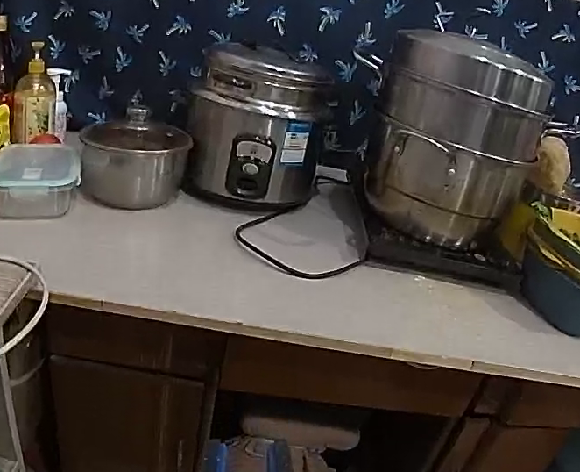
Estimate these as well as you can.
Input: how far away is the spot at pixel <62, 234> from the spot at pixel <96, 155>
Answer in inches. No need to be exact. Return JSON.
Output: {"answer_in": 6}
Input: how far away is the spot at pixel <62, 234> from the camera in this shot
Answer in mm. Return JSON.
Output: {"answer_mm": 736}
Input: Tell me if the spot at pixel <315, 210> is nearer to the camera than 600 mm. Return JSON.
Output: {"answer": false}
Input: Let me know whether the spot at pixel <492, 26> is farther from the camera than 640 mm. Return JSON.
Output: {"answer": true}
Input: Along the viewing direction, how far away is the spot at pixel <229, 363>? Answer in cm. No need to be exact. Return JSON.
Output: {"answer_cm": 77}
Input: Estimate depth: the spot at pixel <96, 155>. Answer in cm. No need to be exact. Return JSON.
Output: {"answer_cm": 81}
